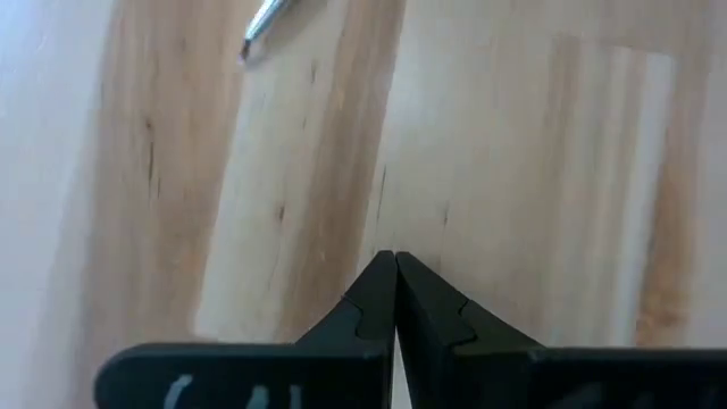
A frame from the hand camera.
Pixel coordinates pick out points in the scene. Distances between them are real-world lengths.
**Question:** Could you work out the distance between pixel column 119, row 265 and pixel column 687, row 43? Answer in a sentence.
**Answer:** A straight line from pixel column 119, row 265 to pixel column 687, row 43 would be 0.190 m long.

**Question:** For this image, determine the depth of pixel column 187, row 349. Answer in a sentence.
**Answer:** In camera coordinates, pixel column 187, row 349 has a depth of 0.034 m.

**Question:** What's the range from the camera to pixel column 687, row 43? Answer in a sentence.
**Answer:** From where the picture was taken, pixel column 687, row 43 is about 0.116 m away.

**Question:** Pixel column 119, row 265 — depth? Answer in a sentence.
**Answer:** Seen from the camera, pixel column 119, row 265 lies at a depth of 0.110 m.

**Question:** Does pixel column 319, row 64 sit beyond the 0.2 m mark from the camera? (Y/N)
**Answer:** N

